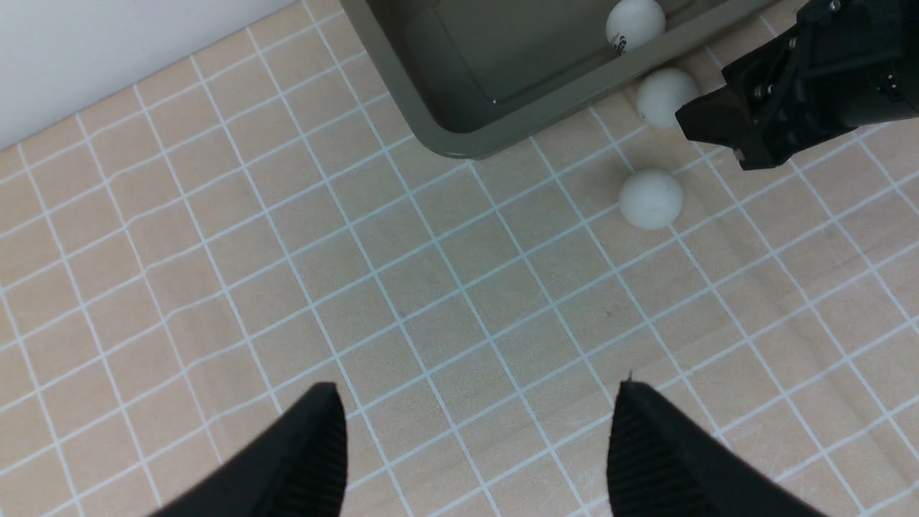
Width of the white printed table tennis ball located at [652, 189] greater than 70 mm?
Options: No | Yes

No

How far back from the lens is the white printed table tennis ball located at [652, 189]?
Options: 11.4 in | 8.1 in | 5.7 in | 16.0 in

16.0 in

